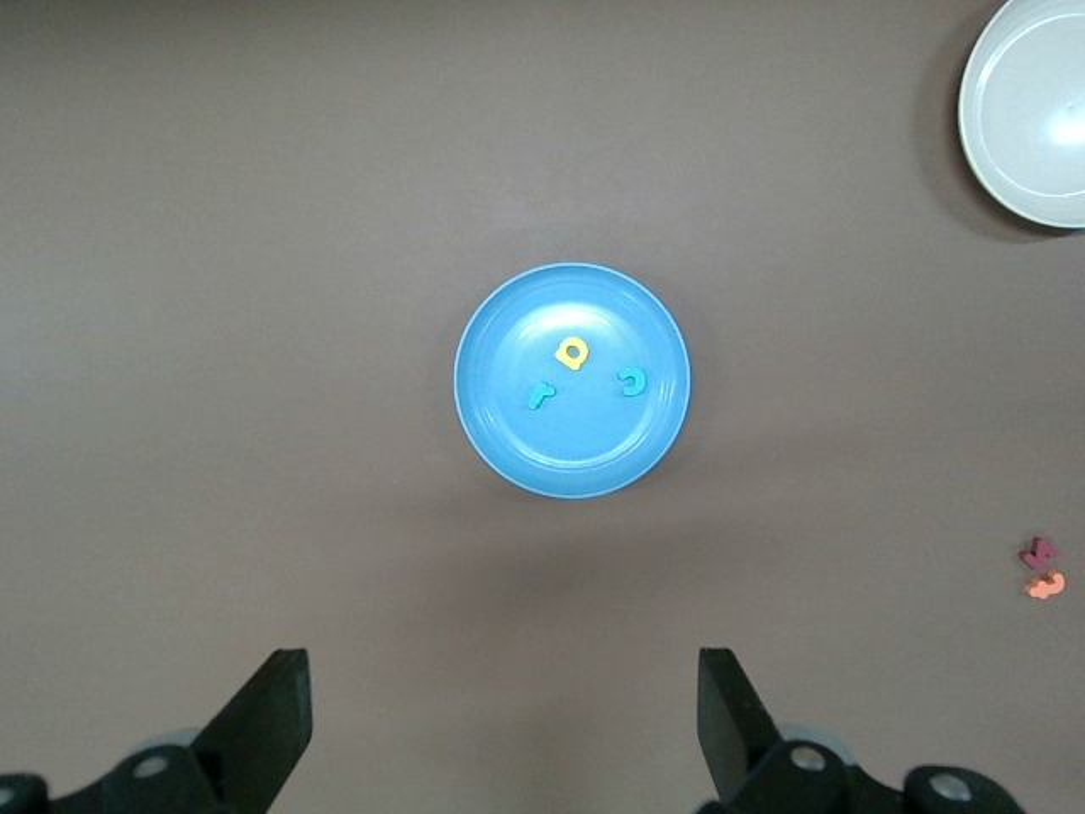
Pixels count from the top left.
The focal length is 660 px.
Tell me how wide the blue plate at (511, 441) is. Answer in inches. Looks like 7.8 inches.
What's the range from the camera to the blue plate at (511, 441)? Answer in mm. Roughly 572 millimeters.
